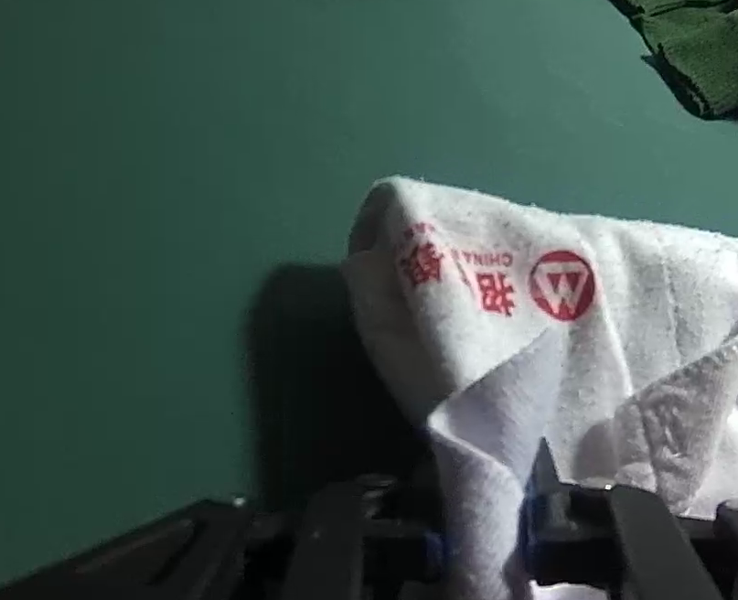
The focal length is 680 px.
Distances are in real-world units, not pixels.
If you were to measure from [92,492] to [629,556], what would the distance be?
13.6 cm

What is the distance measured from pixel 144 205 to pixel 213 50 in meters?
0.086

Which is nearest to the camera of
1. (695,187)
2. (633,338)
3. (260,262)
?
(633,338)

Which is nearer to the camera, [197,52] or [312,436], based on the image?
[312,436]

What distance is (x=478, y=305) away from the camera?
0.518 ft

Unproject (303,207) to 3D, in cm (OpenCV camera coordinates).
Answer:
(-2.3, -3.1, 22.9)

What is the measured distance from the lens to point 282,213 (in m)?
0.226

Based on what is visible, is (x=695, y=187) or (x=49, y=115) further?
(x=695, y=187)

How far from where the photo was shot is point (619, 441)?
14.7 centimetres

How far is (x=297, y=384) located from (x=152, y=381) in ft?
0.136

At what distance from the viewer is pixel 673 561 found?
7.4 centimetres

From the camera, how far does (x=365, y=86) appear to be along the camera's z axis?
0.272 m

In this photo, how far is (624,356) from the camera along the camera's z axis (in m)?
0.158

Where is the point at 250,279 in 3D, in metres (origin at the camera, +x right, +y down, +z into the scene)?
(-0.037, -0.006, 0.209)

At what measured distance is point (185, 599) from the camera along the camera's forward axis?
72mm

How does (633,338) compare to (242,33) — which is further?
(242,33)

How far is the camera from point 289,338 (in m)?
0.200

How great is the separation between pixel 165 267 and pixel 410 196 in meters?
0.082

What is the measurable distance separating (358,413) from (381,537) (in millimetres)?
98

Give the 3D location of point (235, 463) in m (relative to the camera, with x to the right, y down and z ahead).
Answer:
(-0.036, 0.043, 0.176)

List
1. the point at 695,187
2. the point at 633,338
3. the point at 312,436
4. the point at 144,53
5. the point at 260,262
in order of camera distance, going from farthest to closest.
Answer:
the point at 695,187 → the point at 144,53 → the point at 260,262 → the point at 312,436 → the point at 633,338

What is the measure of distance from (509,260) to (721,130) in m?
0.239

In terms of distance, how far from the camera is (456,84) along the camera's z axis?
0.288 m
